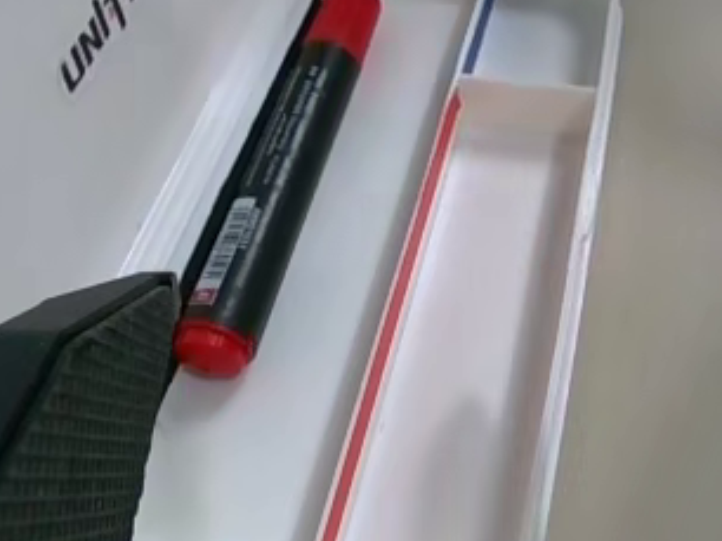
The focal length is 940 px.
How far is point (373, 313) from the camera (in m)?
0.202
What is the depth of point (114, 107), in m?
0.193
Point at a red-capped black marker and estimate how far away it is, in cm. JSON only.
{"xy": [230, 303], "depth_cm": 19.3}
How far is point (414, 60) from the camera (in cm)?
25.0
